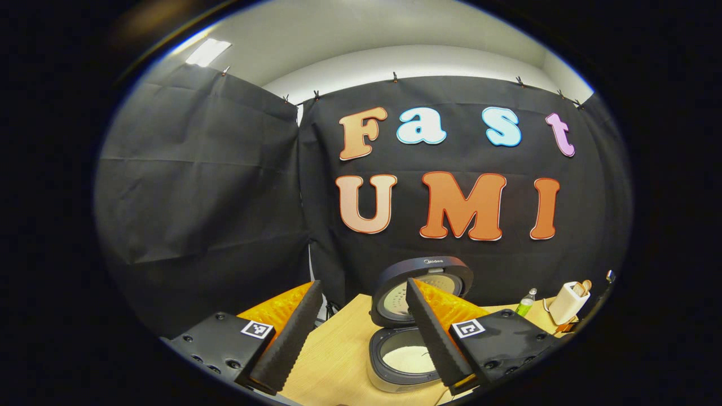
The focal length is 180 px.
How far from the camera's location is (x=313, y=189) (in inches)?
41.89

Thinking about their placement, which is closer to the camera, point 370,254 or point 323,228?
point 370,254

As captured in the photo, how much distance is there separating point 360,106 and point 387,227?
764mm

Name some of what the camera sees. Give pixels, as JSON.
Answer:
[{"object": "rice cooker", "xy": [406, 339]}]

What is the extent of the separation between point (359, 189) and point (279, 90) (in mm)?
1271

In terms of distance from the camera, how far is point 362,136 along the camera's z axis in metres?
0.87

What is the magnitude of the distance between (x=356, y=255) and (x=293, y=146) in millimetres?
852

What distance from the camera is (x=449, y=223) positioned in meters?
0.67

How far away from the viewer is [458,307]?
9.0 cm

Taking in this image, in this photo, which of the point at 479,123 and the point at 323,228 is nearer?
the point at 479,123

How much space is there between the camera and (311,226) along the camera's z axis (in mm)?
1070

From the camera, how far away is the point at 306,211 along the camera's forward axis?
1067mm

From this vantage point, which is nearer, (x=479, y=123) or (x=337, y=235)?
(x=479, y=123)

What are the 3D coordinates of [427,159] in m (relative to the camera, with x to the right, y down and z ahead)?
(0.277, -0.228, 0.712)

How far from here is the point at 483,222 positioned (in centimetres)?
60.0

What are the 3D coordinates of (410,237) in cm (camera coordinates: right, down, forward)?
(21.4, 15.4, 76.4)

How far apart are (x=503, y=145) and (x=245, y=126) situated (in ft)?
4.00

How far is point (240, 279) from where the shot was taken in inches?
24.25
